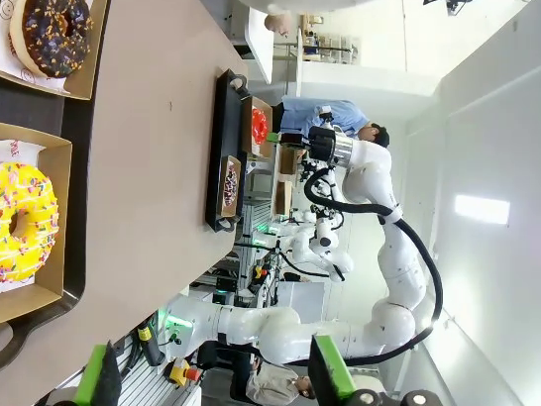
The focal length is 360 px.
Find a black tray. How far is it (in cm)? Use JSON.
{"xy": [227, 100], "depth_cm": 82.8}
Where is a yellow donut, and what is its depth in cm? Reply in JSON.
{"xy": [12, 189], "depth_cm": 23.1}
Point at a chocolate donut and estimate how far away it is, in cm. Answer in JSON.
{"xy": [52, 21], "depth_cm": 22.8}
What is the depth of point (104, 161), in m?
0.424
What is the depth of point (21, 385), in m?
0.298
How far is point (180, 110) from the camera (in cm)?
64.3
